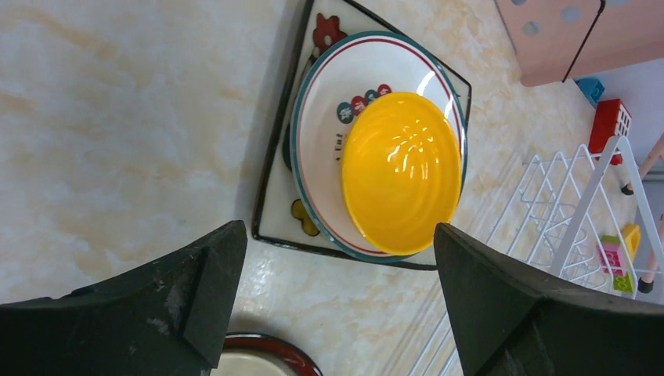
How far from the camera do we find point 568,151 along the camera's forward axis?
1.804 feet

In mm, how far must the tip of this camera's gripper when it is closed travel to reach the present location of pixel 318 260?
158

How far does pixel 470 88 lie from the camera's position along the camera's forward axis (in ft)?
1.23

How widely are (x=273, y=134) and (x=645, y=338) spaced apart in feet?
0.76

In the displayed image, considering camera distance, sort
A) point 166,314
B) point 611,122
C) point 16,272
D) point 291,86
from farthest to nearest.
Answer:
point 611,122
point 291,86
point 16,272
point 166,314

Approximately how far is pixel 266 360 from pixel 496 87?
0.41m

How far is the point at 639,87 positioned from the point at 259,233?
0.67 m

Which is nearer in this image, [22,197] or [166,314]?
[166,314]

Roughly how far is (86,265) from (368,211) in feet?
0.62

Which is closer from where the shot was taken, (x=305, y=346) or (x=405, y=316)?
(x=305, y=346)

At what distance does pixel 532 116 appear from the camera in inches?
19.13

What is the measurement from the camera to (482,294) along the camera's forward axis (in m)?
0.10

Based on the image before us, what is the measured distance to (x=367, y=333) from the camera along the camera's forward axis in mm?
332

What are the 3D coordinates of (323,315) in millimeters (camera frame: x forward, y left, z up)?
(304, 12, -114)

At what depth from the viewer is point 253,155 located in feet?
0.87

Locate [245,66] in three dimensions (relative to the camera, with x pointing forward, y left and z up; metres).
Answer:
(0.259, 0.071, 0.093)

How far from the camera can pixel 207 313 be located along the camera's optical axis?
107mm

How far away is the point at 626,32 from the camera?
36.2 cm

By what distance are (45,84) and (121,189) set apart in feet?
0.23

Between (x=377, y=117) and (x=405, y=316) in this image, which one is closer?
(x=377, y=117)

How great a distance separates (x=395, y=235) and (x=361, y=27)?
0.594 ft

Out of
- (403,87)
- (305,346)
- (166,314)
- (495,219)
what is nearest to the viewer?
(166,314)

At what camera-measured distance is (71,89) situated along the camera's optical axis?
0.20 metres

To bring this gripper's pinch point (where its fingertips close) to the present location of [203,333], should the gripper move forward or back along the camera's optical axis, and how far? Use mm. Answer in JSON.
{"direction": "back", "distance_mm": 45}

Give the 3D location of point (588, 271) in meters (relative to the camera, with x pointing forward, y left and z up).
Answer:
(0.601, -0.451, -0.150)

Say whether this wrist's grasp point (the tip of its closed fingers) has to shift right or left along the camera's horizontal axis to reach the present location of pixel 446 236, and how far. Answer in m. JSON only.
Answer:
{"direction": "right", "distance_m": 0.043}

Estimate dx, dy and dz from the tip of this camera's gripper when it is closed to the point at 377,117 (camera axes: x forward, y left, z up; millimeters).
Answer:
(101, -30, 71)
